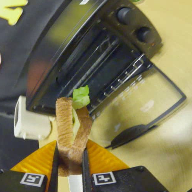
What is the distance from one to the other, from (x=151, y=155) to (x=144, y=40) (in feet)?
0.91

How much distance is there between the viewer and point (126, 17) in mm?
165

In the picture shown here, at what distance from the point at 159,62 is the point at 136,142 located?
0.23 m

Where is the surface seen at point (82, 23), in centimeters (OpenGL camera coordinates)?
(-1.5, 13.6, -17.1)

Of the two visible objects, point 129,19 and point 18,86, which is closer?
point 129,19

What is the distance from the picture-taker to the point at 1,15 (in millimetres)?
375

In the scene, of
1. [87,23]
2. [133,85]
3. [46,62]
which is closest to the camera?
[87,23]

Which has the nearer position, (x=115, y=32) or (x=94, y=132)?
(x=115, y=32)

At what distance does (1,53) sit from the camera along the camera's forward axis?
1.702 ft

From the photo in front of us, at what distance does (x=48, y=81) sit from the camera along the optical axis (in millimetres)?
236

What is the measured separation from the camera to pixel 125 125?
0.30 metres

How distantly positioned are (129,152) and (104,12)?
1.104 feet

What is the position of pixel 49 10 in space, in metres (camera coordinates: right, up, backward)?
(-0.217, 0.519, -0.469)

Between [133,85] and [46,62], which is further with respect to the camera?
[133,85]

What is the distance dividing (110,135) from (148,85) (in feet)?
0.58

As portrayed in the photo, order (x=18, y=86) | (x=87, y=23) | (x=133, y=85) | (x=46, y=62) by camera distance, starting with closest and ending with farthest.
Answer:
(x=87, y=23) < (x=46, y=62) < (x=133, y=85) < (x=18, y=86)

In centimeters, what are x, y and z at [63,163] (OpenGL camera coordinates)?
(-2.8, -7.7, -10.2)

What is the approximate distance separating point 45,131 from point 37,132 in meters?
0.04

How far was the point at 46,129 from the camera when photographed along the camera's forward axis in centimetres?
50.4

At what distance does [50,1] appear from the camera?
433 mm

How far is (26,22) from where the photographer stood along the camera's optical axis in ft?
1.55

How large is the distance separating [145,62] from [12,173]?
30.8 centimetres

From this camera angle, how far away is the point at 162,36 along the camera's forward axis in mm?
276
